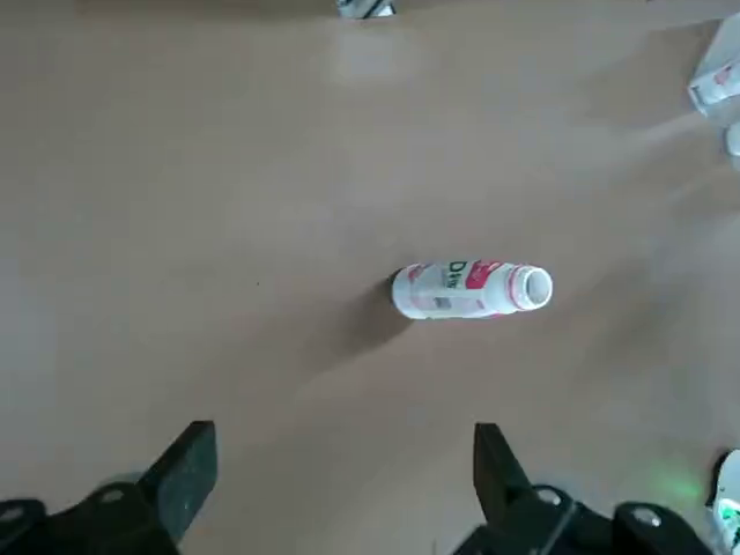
(1) Question for the scene: gripper goes 12 centimetres ahead in its facing direction — is the bottle at <460, 288> still beyond it?
Solution: yep
(2) What left-right shift would put the TCP in line with the bottle at <460, 288>? Roughly is fine. Use a full sentence.
Solution: For the fingers to line up with the bottle at <460, 288>, the hand should shift 9 centimetres to the right.
